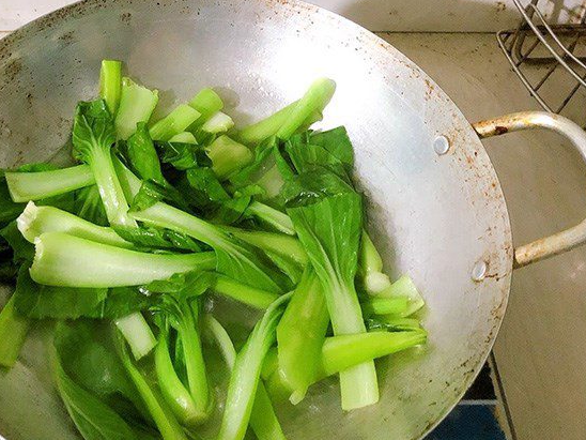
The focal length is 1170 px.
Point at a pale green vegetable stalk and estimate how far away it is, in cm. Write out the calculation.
Pixel: (334, 261)
Opposite edges: (314, 167), (364, 405)
Size in the image = sqrt((364 - 314)^2 + (405 - 167)^2) = 243 px
Real size: about 14.4 cm
Depth = focal length * real size / size in the image = 1170 * 14.4 / 243 = 69.3 cm
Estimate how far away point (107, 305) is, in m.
0.680
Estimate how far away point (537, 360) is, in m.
0.757
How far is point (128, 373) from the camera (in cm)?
66.0
